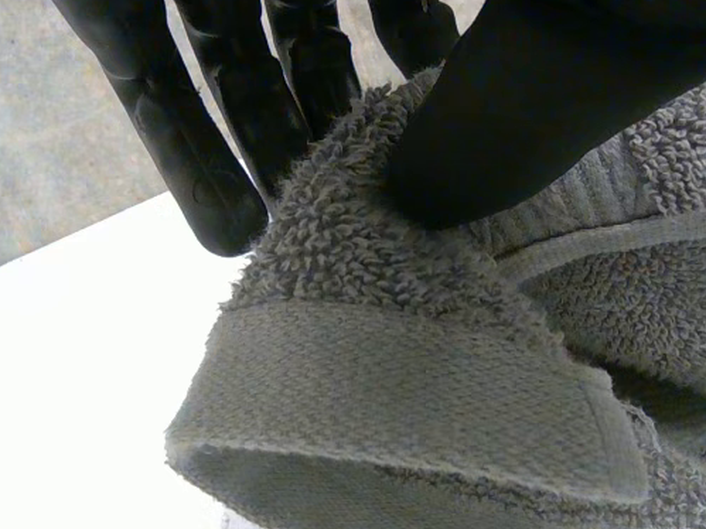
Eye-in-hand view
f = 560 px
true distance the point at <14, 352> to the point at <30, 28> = 38.0 centimeters
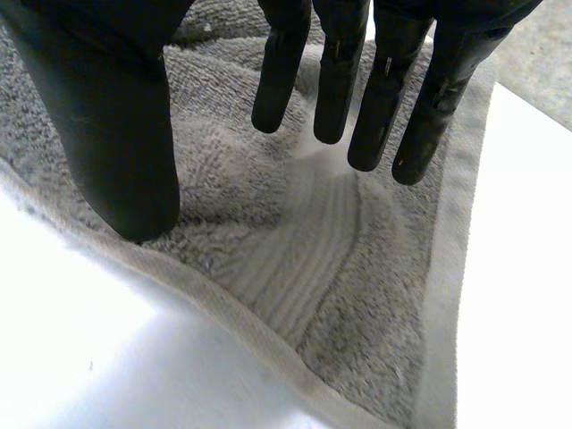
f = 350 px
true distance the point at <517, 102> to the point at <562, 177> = 14.6 centimeters
